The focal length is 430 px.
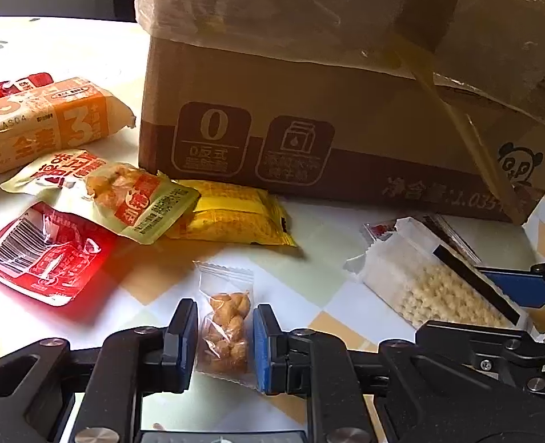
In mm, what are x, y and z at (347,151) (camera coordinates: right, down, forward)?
(41, -38, 228)

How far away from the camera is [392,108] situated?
212 mm

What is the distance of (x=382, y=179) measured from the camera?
9.71 inches

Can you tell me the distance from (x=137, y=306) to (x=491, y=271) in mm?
177

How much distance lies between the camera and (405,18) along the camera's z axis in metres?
0.175

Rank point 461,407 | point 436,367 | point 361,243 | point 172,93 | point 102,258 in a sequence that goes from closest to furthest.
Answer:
point 461,407
point 436,367
point 102,258
point 172,93
point 361,243

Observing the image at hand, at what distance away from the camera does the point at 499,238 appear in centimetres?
28.1

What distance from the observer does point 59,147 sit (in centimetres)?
21.4

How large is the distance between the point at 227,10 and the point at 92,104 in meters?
0.104

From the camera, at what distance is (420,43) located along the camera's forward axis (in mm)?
184

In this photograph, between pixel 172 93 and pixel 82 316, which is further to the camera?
pixel 172 93

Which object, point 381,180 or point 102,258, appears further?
point 381,180

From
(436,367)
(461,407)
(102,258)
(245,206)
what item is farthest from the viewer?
(245,206)

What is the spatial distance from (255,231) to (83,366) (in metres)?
0.125

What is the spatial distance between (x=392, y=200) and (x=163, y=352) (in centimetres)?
19.4

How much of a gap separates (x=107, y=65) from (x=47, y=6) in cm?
108.0

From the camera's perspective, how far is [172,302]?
6.84 inches

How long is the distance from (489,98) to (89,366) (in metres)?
0.227

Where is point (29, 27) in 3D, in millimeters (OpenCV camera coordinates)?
(-245, -200, 355)

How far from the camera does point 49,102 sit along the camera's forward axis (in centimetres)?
20.7

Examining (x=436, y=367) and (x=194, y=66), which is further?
(x=194, y=66)

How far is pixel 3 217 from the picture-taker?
17.7 centimetres

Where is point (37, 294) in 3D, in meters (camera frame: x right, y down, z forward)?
(-0.091, 0.029, 0.148)
